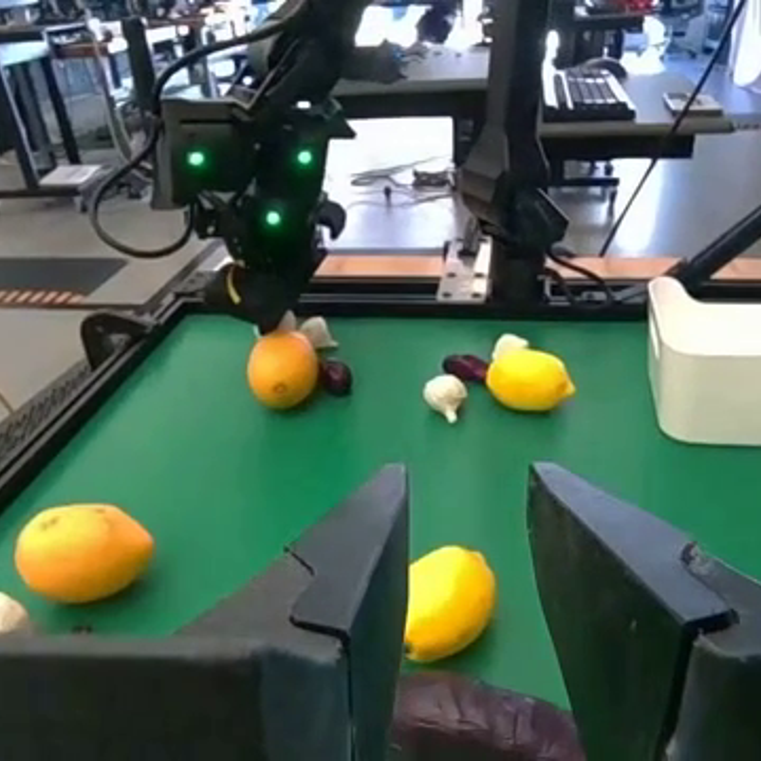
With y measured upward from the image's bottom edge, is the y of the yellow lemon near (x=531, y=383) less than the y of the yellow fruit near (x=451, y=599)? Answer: no
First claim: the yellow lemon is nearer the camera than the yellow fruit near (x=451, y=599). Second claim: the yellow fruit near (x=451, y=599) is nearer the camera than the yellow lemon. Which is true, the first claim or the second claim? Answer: the second claim
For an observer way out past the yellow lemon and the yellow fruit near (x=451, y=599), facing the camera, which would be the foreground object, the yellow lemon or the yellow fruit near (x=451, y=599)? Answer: the yellow lemon
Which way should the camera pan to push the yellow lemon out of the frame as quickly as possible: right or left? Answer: left
